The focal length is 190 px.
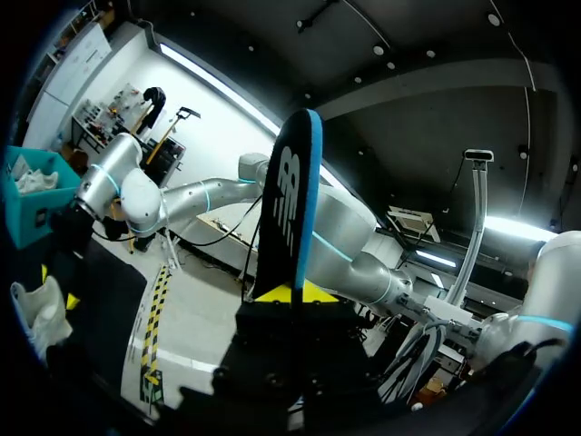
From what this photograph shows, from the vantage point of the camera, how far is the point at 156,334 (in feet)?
3.046

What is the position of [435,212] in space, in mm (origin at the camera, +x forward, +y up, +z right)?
(2893, 38, 2648)

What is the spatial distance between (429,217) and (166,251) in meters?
4.277

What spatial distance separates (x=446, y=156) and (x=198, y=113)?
11.115 feet

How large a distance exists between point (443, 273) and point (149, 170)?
6843 millimetres

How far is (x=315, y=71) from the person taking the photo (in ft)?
6.874

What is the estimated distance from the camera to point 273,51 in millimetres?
2046

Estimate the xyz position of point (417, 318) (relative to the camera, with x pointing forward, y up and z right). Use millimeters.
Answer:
(399, -295, 347)

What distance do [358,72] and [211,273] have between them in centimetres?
350.1

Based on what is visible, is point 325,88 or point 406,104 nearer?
point 406,104

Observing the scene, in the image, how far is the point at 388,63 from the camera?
4.133 feet

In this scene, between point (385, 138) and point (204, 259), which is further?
point (204, 259)

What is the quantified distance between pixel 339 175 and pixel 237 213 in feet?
6.422

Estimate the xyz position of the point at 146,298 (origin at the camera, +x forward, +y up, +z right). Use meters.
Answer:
(1.231, -0.770, -1.352)

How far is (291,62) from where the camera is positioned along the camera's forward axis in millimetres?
2124

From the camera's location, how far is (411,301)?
16.82 inches

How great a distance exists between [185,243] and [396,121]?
3.762 meters

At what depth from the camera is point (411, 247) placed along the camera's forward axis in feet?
14.131

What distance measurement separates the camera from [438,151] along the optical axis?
1.970m

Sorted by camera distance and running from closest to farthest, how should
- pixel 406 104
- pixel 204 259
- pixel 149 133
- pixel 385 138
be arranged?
1. pixel 406 104
2. pixel 149 133
3. pixel 385 138
4. pixel 204 259

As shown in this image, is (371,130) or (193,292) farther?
(371,130)

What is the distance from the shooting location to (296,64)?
2119 millimetres

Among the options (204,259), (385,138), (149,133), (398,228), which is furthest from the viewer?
(398,228)
